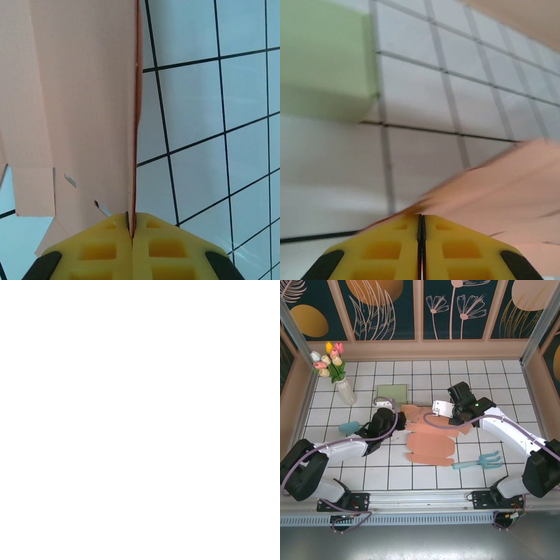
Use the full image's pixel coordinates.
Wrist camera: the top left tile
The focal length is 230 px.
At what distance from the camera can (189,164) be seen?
301mm

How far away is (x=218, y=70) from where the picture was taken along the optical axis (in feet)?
0.999

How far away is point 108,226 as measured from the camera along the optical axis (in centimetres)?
7.8

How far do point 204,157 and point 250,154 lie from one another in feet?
0.329

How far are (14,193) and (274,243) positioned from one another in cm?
46.5

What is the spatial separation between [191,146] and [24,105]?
0.200m

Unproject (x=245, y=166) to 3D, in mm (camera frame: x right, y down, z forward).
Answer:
(162, 41, 362)

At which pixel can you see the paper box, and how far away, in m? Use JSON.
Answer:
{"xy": [75, 87], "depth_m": 0.162}

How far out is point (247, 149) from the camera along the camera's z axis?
359 millimetres

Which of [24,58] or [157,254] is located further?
[24,58]

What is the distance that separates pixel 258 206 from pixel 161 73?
29.1 cm

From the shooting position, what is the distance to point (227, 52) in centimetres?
30.8

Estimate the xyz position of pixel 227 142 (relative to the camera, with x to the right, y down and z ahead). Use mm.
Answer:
(123, 3, 333)

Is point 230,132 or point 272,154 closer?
point 230,132

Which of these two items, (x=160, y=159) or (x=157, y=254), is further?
(x=160, y=159)

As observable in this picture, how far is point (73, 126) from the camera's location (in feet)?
0.562

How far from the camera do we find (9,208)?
196 millimetres

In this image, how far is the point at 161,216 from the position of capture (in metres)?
0.289
